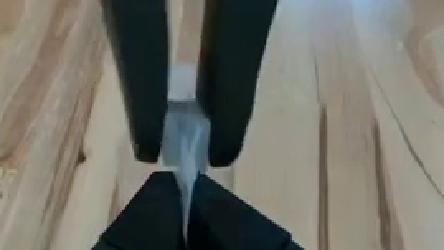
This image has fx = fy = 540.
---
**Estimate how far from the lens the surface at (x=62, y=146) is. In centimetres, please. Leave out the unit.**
33.7

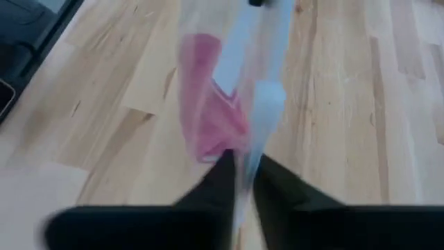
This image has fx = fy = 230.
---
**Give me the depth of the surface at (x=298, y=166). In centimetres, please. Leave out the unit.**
24.9

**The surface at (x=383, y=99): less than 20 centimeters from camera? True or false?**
false

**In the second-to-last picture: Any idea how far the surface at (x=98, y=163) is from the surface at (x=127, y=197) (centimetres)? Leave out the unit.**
3.3

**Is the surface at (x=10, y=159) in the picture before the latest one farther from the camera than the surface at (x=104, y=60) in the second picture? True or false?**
true

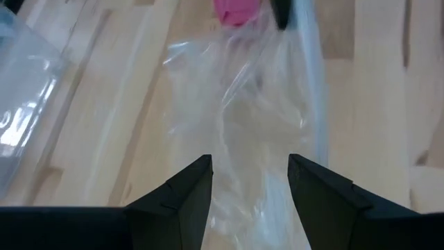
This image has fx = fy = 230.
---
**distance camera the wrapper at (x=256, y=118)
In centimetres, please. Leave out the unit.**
24.0

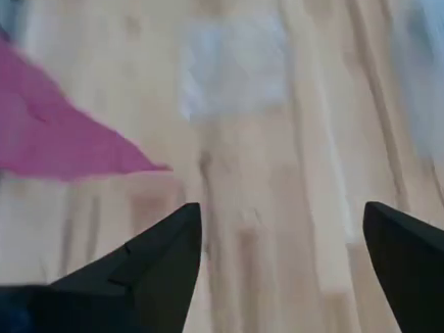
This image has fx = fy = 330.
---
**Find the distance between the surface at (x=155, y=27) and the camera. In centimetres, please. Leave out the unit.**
52.0

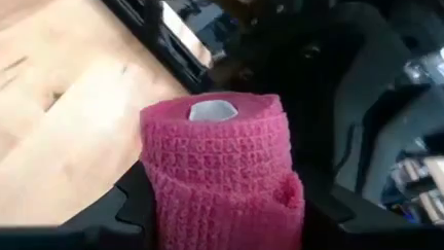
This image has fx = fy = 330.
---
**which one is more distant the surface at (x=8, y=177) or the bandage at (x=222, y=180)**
surface at (x=8, y=177)

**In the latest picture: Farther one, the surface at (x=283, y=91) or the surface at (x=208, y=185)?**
surface at (x=283, y=91)

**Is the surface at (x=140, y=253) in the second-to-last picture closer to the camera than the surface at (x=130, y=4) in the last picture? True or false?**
true

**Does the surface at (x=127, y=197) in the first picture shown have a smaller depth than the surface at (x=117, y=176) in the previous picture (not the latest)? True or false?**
true

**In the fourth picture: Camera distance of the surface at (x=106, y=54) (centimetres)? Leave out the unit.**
51.4

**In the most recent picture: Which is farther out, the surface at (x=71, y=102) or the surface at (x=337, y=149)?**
surface at (x=71, y=102)

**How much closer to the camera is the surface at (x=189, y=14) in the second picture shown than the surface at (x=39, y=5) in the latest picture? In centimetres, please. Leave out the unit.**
5.7

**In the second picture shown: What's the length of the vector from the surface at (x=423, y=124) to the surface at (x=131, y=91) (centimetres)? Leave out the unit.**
37.6

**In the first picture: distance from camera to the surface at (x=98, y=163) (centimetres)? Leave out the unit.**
33.0

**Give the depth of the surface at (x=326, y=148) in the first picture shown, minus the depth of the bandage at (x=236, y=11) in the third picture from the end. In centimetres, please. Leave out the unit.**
11.3

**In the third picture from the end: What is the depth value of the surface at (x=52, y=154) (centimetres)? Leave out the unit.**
28.2

